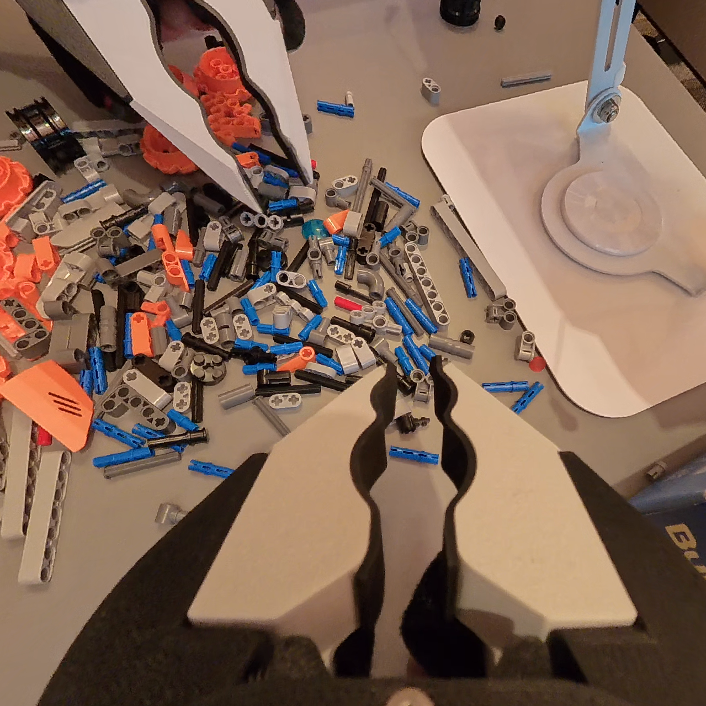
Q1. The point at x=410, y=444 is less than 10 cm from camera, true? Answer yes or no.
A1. no

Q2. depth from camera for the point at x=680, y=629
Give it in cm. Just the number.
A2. 5.1

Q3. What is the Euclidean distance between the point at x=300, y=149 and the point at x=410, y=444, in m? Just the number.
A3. 0.155

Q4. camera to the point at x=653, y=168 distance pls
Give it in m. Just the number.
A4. 0.285

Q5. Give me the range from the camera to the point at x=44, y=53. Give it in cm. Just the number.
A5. 34.4

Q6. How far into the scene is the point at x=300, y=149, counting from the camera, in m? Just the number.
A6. 0.240

